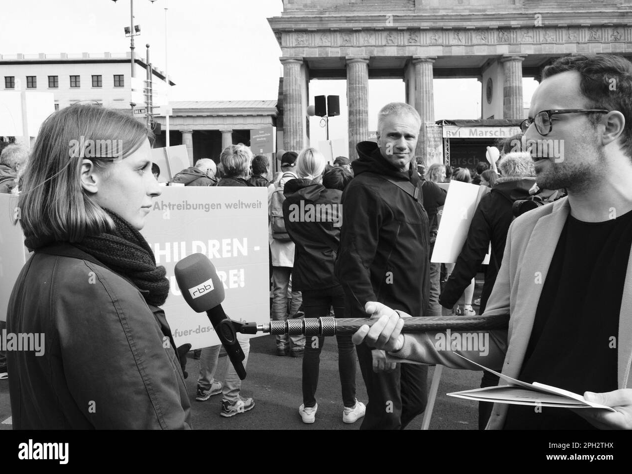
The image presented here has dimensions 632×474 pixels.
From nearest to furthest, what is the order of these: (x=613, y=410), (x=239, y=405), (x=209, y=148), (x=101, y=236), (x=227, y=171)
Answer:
(x=613, y=410) → (x=101, y=236) → (x=239, y=405) → (x=227, y=171) → (x=209, y=148)

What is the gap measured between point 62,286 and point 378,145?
255 centimetres

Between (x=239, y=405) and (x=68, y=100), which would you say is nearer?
(x=239, y=405)

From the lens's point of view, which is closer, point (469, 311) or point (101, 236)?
point (101, 236)

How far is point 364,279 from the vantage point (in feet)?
10.8

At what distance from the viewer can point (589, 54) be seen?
179 cm

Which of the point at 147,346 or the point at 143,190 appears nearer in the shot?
the point at 147,346

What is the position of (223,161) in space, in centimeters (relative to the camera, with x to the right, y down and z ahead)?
(-106, -87, 625)

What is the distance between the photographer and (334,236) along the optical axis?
543cm

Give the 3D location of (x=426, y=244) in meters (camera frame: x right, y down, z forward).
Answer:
(0.72, 0.05, 3.57)

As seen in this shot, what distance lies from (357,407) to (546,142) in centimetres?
343

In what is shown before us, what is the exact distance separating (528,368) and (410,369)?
169 centimetres

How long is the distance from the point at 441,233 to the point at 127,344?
365 centimetres

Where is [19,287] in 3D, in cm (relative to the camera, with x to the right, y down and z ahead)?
(-86, 15, 158)

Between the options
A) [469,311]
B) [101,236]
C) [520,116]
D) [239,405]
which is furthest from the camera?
[520,116]

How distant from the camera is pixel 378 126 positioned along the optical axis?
3.69 m

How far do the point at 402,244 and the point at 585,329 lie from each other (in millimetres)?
1829

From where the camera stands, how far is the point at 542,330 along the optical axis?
5.64ft

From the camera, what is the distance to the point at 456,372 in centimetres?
583

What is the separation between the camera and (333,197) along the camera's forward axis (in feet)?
18.5

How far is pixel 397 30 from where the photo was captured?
39221 mm

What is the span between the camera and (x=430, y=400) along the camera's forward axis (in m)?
3.53

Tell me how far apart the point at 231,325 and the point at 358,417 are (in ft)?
11.5
